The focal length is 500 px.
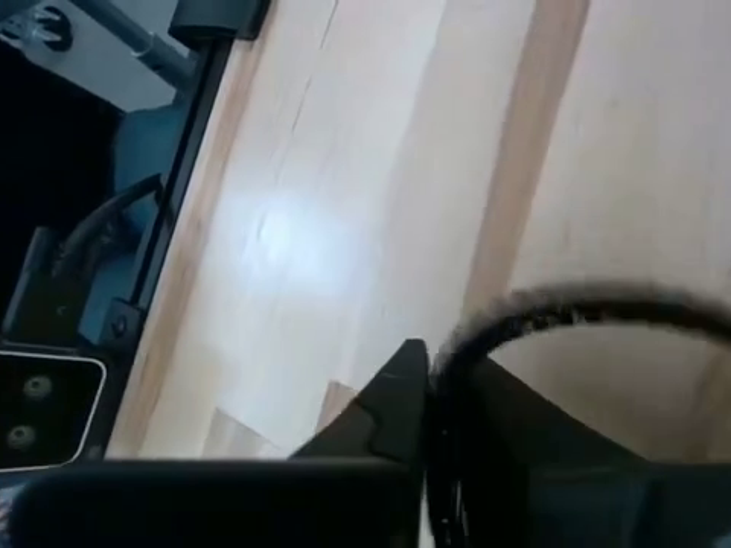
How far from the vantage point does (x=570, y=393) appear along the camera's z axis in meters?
0.11

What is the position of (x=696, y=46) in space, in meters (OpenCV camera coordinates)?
(0.073, -0.050, 0.104)

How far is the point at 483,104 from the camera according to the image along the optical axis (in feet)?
0.43

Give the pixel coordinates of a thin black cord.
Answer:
(634,311)

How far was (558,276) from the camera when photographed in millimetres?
112

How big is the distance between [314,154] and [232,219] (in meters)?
0.04

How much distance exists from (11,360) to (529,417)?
176 millimetres

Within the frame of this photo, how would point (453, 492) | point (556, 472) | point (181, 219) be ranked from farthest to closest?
1. point (181, 219)
2. point (453, 492)
3. point (556, 472)

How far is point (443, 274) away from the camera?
130mm

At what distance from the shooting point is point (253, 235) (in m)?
0.18

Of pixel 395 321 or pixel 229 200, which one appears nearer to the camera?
pixel 395 321

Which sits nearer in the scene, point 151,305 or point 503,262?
point 503,262

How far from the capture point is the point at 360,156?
0.15 metres

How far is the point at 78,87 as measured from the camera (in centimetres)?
65.4

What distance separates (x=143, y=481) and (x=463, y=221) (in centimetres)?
10.6

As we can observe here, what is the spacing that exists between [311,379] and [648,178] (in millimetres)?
104

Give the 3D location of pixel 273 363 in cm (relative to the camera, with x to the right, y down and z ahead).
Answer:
(-2.9, 2.8, 15.9)

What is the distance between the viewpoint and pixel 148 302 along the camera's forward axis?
20.6 cm
